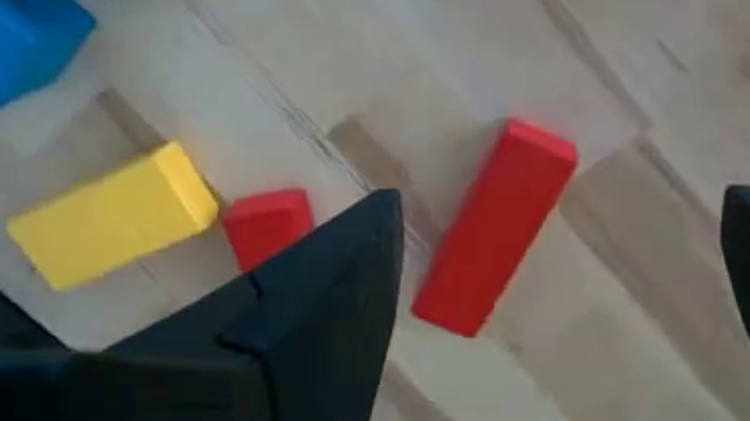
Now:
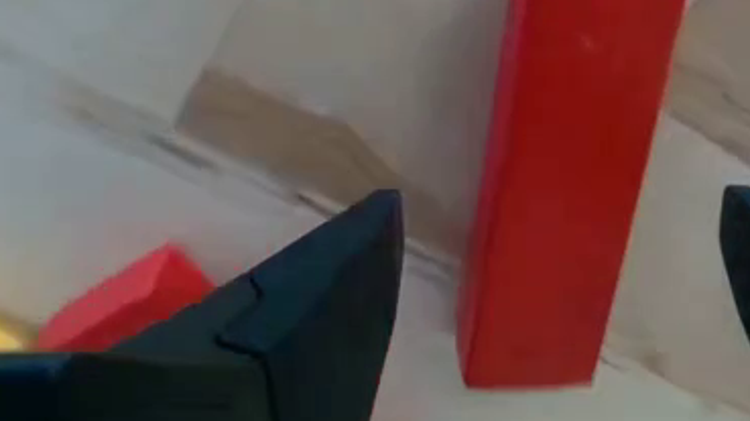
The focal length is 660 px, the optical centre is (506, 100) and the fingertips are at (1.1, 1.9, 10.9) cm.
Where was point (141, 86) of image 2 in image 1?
[319, 112]
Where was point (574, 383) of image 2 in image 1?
[464, 333]
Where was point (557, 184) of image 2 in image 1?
[489, 230]
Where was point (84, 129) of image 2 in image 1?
[284, 118]
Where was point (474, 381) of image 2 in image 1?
[416, 312]
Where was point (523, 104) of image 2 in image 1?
[484, 187]
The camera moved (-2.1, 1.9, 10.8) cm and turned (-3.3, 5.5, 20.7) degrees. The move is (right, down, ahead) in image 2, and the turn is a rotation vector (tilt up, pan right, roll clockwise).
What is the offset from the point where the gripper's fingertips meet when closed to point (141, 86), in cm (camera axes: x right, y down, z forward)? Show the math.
Match in image 1: (319, 112)
Lens distortion: small
Corrected for the turn = (319, 112) rotated by (3.3, -5.5, -20.7) degrees = (260, 153)
Disparity in x = 260 - 141 = 119 px
Pixels from centre = 260 - 506 = -246 px
Depth = (focal length × move right - pixels from centre × move ahead) / disparity = (660 × (-2.1) - (-246) × 10.8) / 119 = (-1386 - (-2656.8)) / 119 = 1270.8 / 119 = 10.7 cm
Right of the camera = (x - centre x) × depth / focal length = (141 - 506) × 10.7 / 660 = -5.9 cm
Down from the camera = (y - centre y) × depth / focal length = (86 - 100) × 10.7 / 660 = -0.2 cm
From the fingertips = (right, down, depth) - fingertips = (-5.9, -0.2, 10.7) - (1.1, 1.9, 10.9) = (-7.0, -2.1, -0.2) cm
Would the fingertips close on that exact spot? no
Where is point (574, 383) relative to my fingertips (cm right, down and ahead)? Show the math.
Match in image 1: (464, 333)
Lens distortion: small
Corrected for the turn = (464, 333) rotated by (3.3, -5.5, -20.7) degrees = (480, 304)
Disparity in x = 480 - 574 = -94 px
Pixels from centre = 480 - 506 = -26 px
Depth = (focal length × move right - pixels from centre × move ahead) / disparity = (660 × (-2.1) - (-26) × 10.8) / (-94) = (-1386 - (-280.8)) / (-94) = -1105.2 / (-94) = 11.8 cm
Right of the camera = (x - centre x) × depth / focal length = (574 - 506) × 11.8 / 660 = 1.2 cm
Down from the camera = (y - centre y) × depth / focal length = (383 - 100) × 11.8 / 660 = 5.1 cm
From the fingertips = (right, down, depth) - fingertips = (1.2, 5.1, 11.8) - (1.1, 1.9, 10.9) = (0.1, 3.2, 0.9) cm
Would the fingertips close on that exact spot? no
